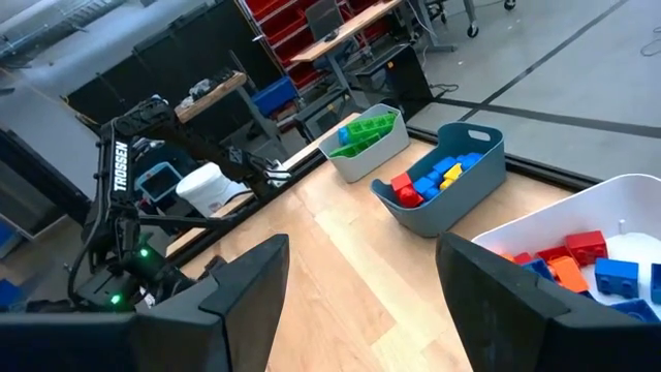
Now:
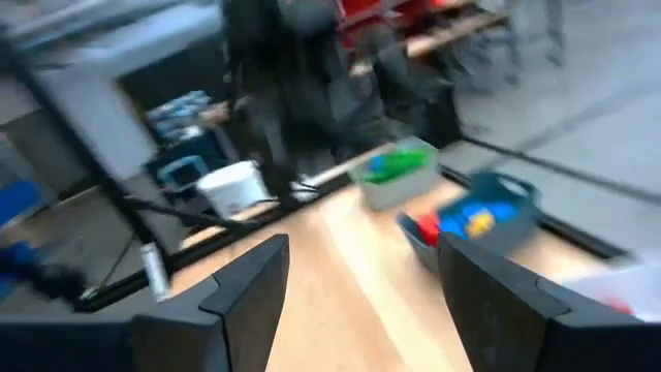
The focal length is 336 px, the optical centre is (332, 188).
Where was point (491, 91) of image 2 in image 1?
[452, 47]
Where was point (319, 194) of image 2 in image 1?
[294, 177]
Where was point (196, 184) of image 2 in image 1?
[174, 190]
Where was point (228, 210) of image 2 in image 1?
[210, 209]
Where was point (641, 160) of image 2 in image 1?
[600, 92]
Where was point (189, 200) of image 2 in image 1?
[170, 207]
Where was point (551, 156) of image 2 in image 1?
[514, 103]
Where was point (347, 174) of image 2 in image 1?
[319, 152]
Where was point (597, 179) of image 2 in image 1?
[562, 117]
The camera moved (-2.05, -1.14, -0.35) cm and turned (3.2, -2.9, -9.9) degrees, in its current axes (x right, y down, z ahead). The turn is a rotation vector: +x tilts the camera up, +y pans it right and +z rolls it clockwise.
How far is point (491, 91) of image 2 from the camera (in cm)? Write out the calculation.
Match in image 1: (452, 47)
Lens distortion: small
Without the rotation = (452, 47) rotated by (-3.2, 2.9, 9.9) degrees = (490, 90)
Shift in x = 490 - 491 = -1 px, too small to triangulate
Depth: about 379.4 cm
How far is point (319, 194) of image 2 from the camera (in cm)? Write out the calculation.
Match in image 1: (294, 177)
Lens distortion: small
Without the rotation = (294, 177) rotated by (-3.2, 2.9, 9.9) degrees = (312, 191)
Shift in x = 312 - 319 = -7 px, too small to triangulate
Depth: about 92.9 cm
